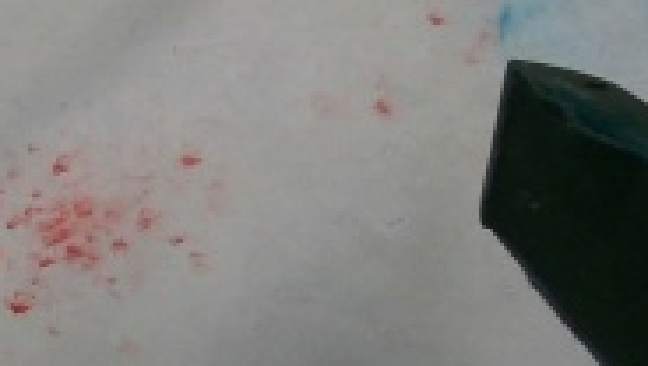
Guess how far pixel 329,121 is from the lens.
A: 58.4 centimeters B: 32.5 centimeters C: 18.1 centimeters
-> C
Is pixel 86,54 nearer the camera than pixel 220,202, or is it the reverse?
A: pixel 86,54 B: pixel 220,202
-> B
Checking: how far is pixel 463,262 from my camera right now?
A: 36.6 centimeters B: 24.2 centimeters C: 55.6 centimeters D: 15.9 centimeters
-> D
which of pixel 8,329 and pixel 434,75 does the camera see from farther away
A: pixel 8,329 B: pixel 434,75
-> B
